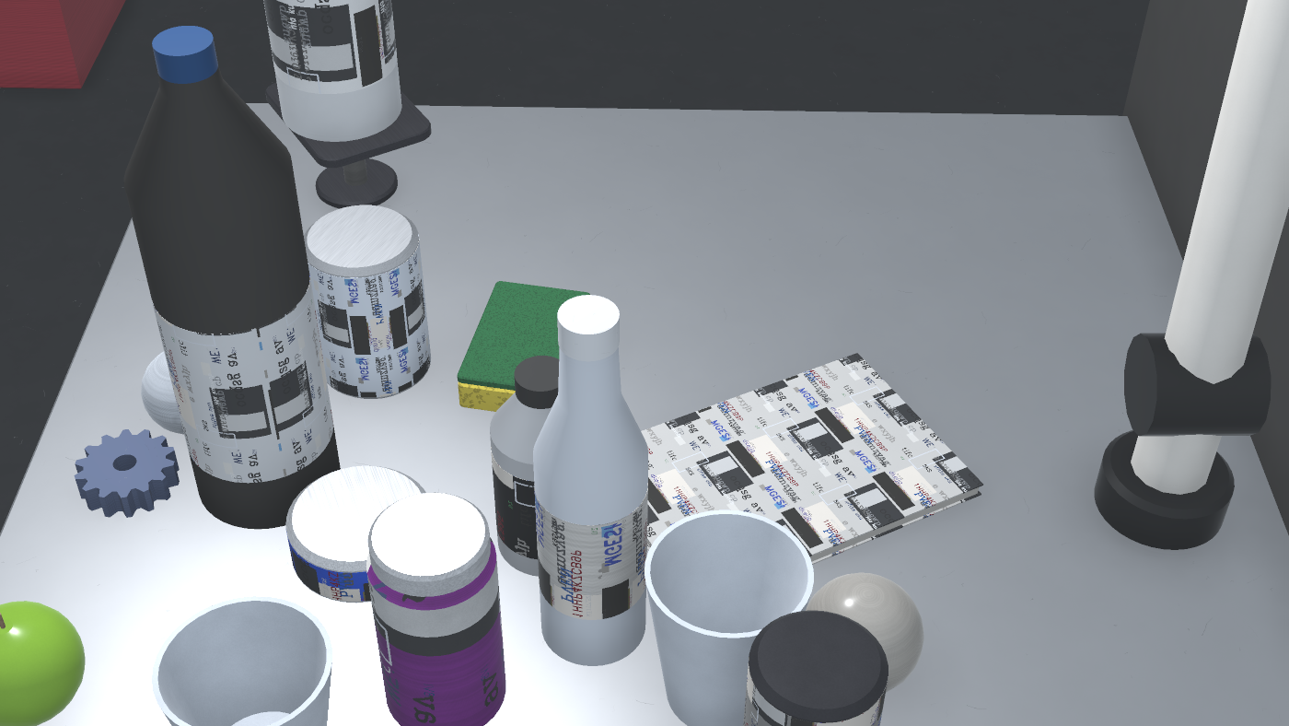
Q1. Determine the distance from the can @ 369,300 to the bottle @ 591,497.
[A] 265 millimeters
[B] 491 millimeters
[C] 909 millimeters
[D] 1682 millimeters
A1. A

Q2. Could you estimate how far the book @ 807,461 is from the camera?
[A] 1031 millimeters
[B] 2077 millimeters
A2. A

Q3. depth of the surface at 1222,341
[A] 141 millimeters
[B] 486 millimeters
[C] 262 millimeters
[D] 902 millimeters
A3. D

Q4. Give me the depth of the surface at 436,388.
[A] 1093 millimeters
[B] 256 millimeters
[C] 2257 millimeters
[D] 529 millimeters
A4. A

